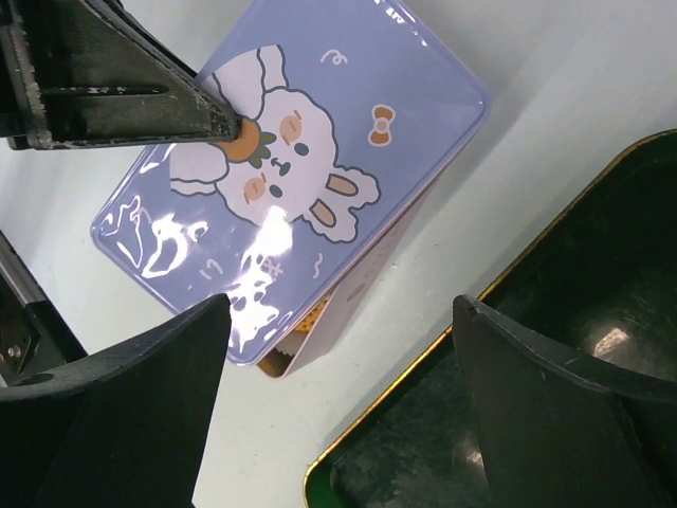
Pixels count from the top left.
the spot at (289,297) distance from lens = 21 cm
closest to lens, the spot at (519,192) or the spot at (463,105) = The spot at (463,105)
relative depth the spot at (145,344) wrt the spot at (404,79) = -8 cm
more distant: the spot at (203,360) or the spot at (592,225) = The spot at (592,225)
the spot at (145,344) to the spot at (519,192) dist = 20 cm
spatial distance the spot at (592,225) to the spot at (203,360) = 20 cm
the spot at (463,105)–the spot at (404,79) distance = 3 cm
